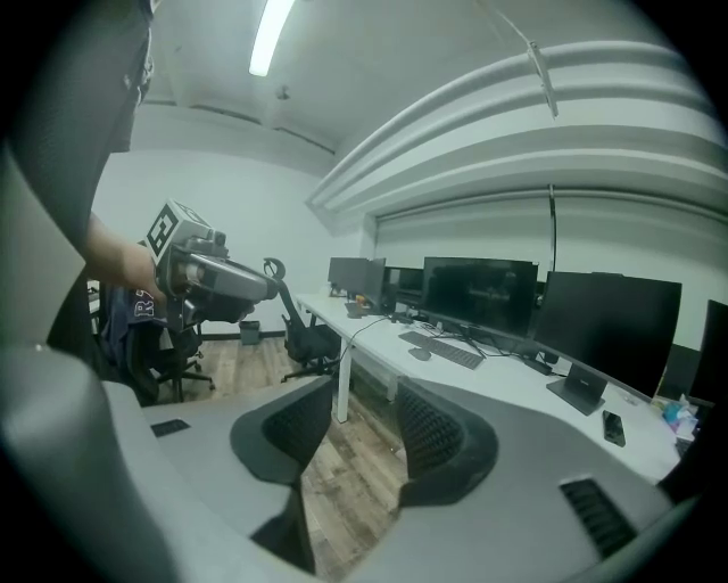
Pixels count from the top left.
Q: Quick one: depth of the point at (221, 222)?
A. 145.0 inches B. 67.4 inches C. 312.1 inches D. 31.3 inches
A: B
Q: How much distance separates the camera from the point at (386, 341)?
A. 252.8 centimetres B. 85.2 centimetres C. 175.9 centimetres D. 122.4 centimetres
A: B
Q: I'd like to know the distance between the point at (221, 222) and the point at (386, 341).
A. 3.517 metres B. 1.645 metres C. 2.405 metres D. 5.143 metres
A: C
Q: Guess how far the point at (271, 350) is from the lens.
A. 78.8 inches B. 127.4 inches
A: A
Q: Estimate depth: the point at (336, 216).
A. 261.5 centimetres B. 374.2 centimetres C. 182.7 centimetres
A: A
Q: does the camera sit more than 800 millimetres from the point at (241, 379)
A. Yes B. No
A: A
